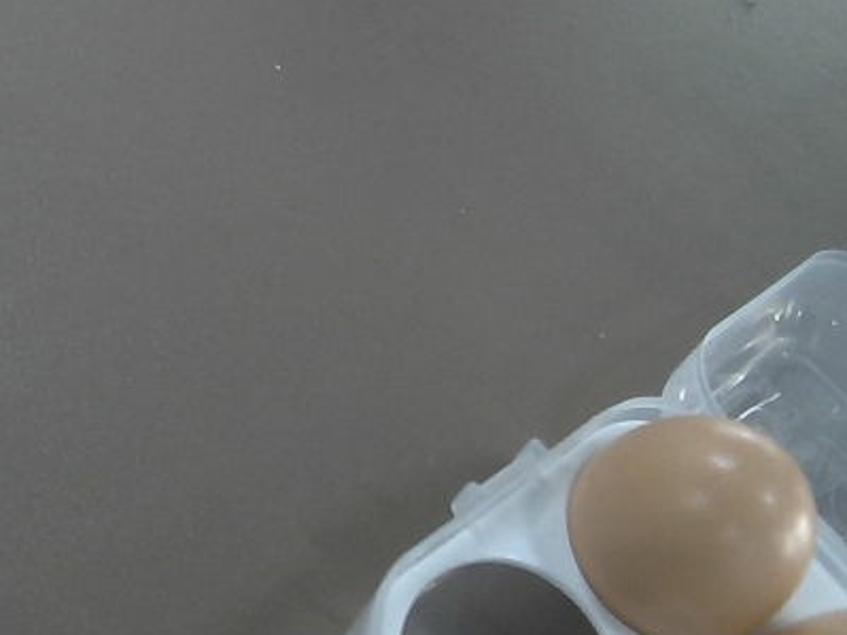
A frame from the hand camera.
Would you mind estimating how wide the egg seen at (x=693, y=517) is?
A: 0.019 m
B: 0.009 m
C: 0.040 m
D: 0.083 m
C
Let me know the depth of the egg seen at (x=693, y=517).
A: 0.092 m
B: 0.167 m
B
